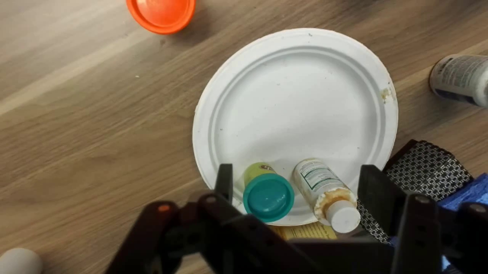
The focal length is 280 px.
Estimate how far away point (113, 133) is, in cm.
29.1
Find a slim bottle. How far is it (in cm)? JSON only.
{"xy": [318, 180], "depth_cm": 27.1}
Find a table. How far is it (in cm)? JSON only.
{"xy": [95, 144], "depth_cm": 29.3}
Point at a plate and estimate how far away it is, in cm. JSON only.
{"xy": [297, 99], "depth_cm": 29.7}
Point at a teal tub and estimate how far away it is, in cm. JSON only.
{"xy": [269, 197], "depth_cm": 27.3}
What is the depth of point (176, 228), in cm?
10.9
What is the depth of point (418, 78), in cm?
30.4
